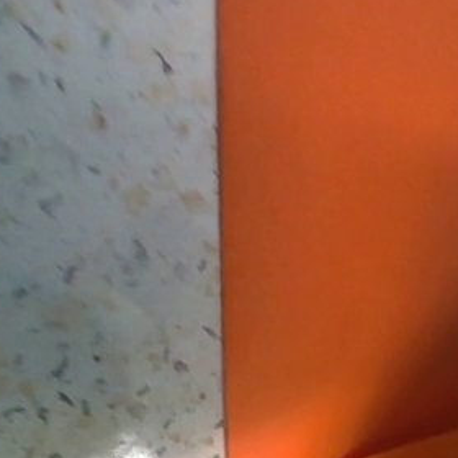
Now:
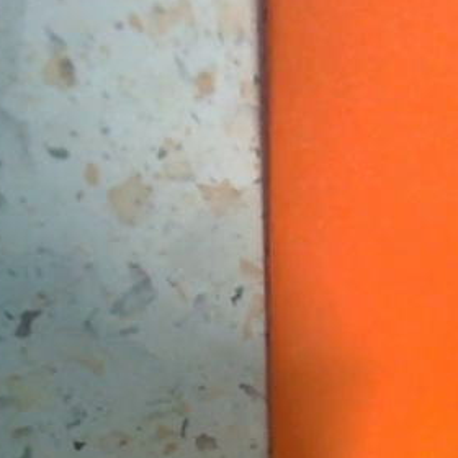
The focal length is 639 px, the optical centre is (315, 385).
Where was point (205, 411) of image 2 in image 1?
[180, 344]
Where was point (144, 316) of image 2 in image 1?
[142, 276]
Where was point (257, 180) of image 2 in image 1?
[216, 192]
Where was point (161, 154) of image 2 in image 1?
[155, 173]
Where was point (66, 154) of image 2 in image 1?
[99, 172]
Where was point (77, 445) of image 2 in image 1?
[97, 360]
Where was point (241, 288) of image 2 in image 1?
[205, 262]
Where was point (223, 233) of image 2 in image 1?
[193, 224]
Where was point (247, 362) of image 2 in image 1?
[209, 313]
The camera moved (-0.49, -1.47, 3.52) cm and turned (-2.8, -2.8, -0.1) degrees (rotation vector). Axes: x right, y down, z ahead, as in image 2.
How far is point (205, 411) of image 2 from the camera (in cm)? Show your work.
In image 1: (180, 344)
Lens distortion: small
Without the rotation = (180, 344) rotated by (2.8, 2.8, 0.1) degrees = (212, 313)
Disparity in y = 313 - 411 = -98 px
Pixels from centre = 313 - 385 = -72 px
Depth = (focal length * move down - pixels from centre * move ahead) / disparity = (639 * (-1.47) - (-72) * 3.52) / (-98) = (-939.33 - (-253.44)) / (-98) = -685.89 / (-98) = 7.0 cm
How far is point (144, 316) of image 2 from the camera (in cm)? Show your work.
In image 1: (142, 276)
Lens distortion: small
Without the rotation = (142, 276) rotated by (2.8, 2.8, 0.1) degrees = (174, 245)
Disparity in y = 245 - 316 = -71 px
Pixels from centre = 245 - 385 = -140 px
Depth = (focal length * move down - pixels from centre * move ahead) / disparity = (639 * (-1.47) - (-140) * 3.52) / (-71) = (-939.33 - (-492.8)) / (-71) = -446.53 / (-71) = 6.3 cm
